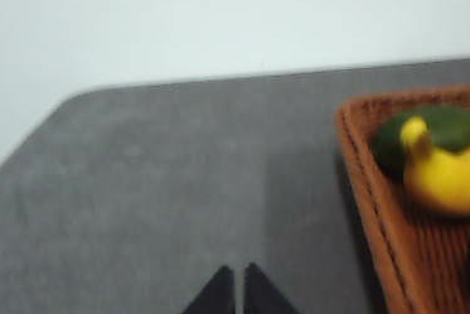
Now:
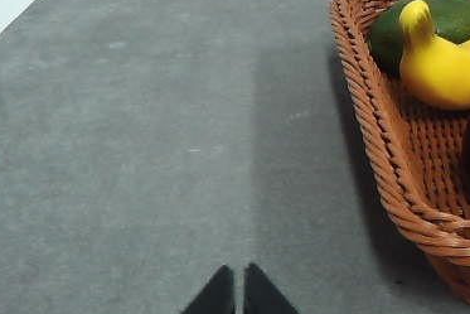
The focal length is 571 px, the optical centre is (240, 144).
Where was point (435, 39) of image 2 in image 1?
[435, 154]
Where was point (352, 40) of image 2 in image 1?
[357, 154]
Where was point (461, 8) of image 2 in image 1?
[460, 120]
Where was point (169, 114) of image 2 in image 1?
[183, 219]
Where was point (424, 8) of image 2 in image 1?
[422, 126]
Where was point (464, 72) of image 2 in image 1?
[465, 182]
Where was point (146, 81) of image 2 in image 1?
[161, 186]
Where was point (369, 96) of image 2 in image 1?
[375, 210]
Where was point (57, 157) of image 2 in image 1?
[75, 263]
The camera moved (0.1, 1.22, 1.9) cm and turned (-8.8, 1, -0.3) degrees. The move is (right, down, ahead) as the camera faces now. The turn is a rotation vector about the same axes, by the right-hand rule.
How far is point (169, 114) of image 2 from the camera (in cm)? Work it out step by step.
In image 1: (183, 219)
Lens distortion: small
With the camera's turn undone = (183, 219) rotated by (8.8, -1, 0.3) degrees = (173, 131)
Parallax in y = 131 - 114 = 17 px
Pixels from centre = 131 - 144 = -13 px
Depth = (focal length * move down - pixels from centre * move ahead) / parallax = (571 * 1.22 - (-13) * 1.9) / 17 = (696.62 - (-24.7)) / 17 = 721.32 / 17 = 42.4 cm
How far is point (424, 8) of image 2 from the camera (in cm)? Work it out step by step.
In image 1: (422, 126)
Lens distortion: small
With the camera's turn undone = (422, 126) rotated by (8.8, -1, 0.3) degrees = (414, 38)
Parallax in y = 38 - 8 = 30 px
Pixels from centre = 38 - 144 = -106 px
Depth = (focal length * move down - pixels from centre * move ahead) / parallax = (571 * 1.22 - (-106) * 1.9) / 30 = (696.62 - (-201.4)) / 30 = 898.02 / 30 = 29.9 cm
